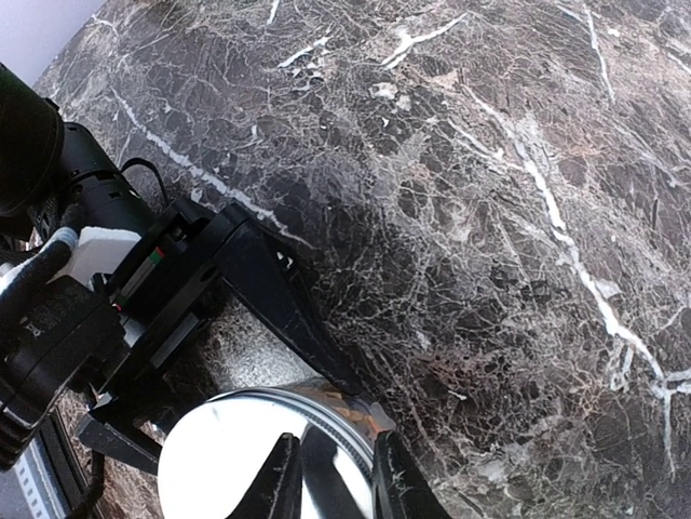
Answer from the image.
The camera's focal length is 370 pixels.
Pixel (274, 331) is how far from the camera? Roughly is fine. 13 centimetres
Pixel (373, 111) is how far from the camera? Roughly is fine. 19 centimetres
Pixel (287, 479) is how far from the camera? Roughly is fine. 7 centimetres
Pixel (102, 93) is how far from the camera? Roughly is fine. 30 centimetres
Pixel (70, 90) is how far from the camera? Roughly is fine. 33 centimetres
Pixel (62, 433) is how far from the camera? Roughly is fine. 22 centimetres
